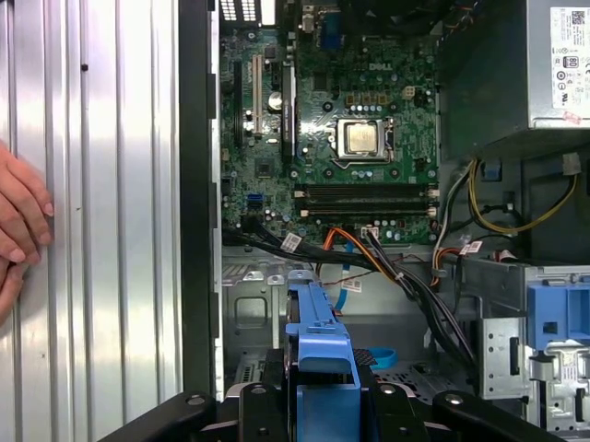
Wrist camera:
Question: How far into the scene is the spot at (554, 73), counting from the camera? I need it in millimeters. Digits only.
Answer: 277

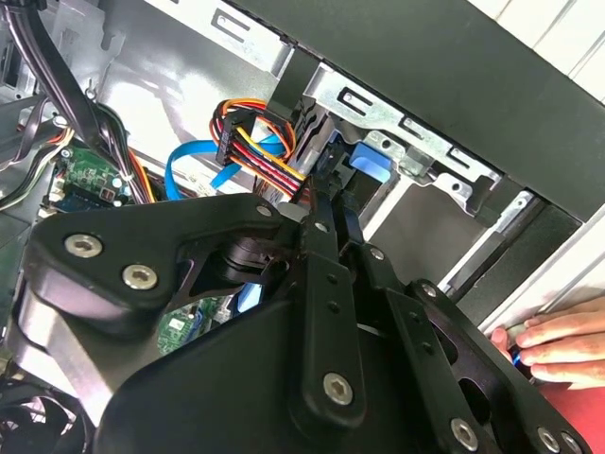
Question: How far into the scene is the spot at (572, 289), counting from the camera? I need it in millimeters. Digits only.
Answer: 388

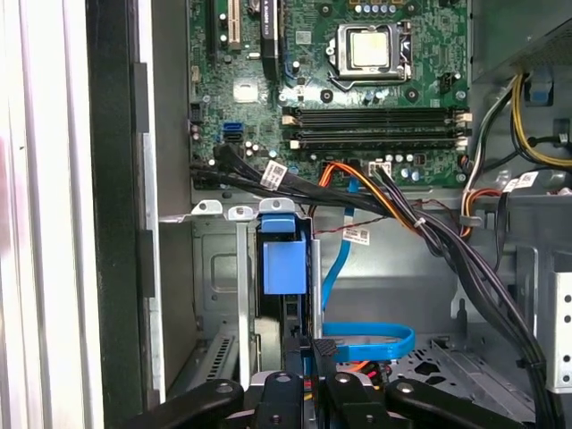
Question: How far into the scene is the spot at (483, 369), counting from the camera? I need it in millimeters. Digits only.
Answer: 285

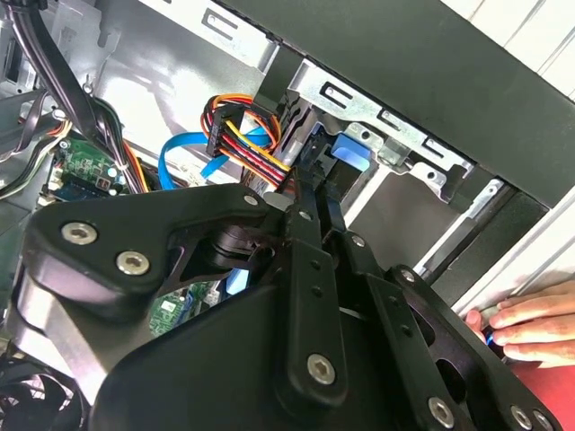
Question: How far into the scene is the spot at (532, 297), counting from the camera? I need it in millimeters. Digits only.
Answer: 384

